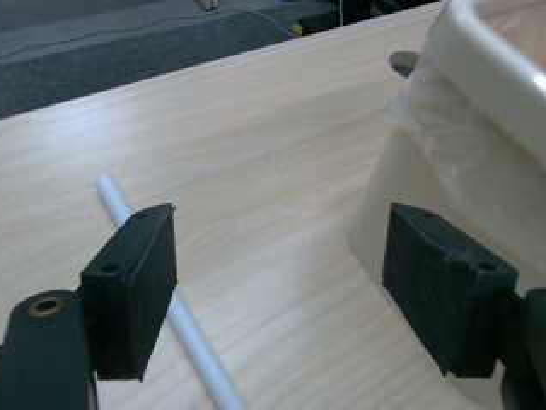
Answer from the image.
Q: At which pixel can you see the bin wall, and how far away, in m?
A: (x=505, y=110), 0.120 m
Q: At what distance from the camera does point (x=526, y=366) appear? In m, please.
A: 0.065 m
